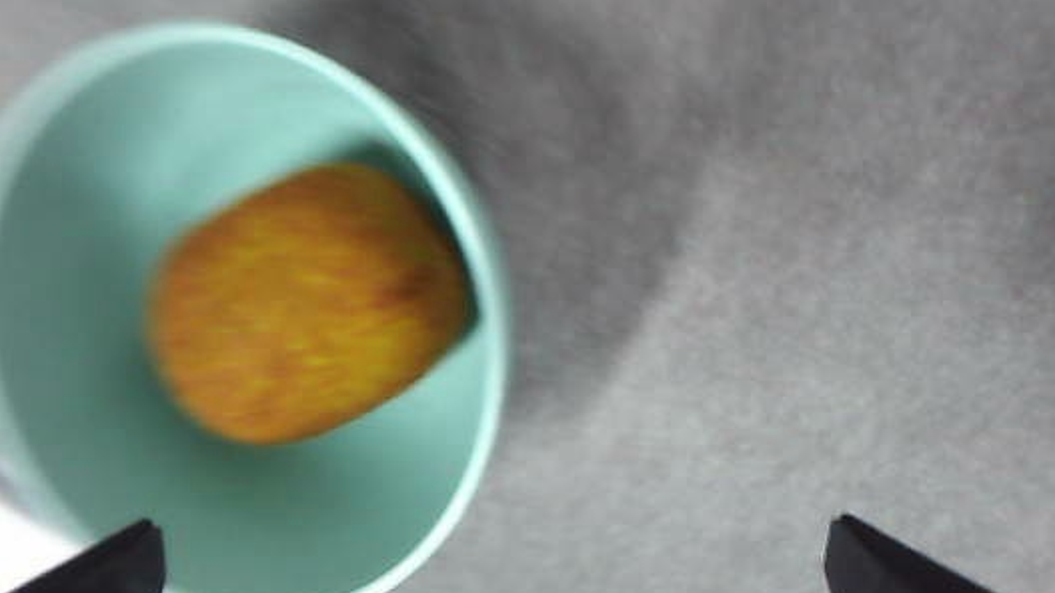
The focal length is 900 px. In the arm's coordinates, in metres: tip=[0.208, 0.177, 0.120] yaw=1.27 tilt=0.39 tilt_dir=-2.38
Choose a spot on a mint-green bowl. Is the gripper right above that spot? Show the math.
Mint-green bowl: pixel (161, 123)
Where the gripper would land: (634, 386)
Error right in the picture ≈ -0.101 m
Error up in the picture ≈ 0.058 m
Picture right, in the arm's axes = (cos(yaw), sin(yaw)) = (cos(1.27), sin(1.27)) = (0.296, 0.955)
Picture up, in the arm's axes = (-sin(yaw), cos(yaw)) = (-0.955, 0.296)
Move = error right × picture right + error up × picture up = -0.101 × (0.296, 0.955) + 0.058 × (-0.955, 0.296) = (-0.085, -0.079) m
Goal = tip + move = (0.208, 0.177) + (-0.085, -0.079) = (0.123, 0.098) m
Length of the move = √((-0.085)² + (-0.079)²) = 0.116 m
Lined up (within 0.02 m)? 0.116 ≥ 0.02, so no
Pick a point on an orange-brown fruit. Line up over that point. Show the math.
Orange-brown fruit: pixel (315, 297)
Where the gripper would land: (634, 386)
Error right in the picture ≈ -0.058 m
Error up in the picture ≈ 0.023 m
Picture right, in the arm's axes = (cos(yaw), sin(yaw)) = (cos(1.27), sin(1.27)) = (0.296, 0.955)
Picture up, in the arm's axes = (-sin(yaw), cos(yaw)) = (-0.955, 0.296)
Move = error right × picture right + error up × picture up = -0.058 × (0.296, 0.955) + 0.023 × (-0.955, 0.296) = (-0.039, -0.049) m
Goal = tip + move = (0.208, 0.177) + (-0.039, -0.049) = (0.169, 0.128) m
Length of the move = √((-0.039)² + (-0.049)²) = 0.063 m
Lined up already (within 0.02 m)? 0.063 ≥ 0.02, so no
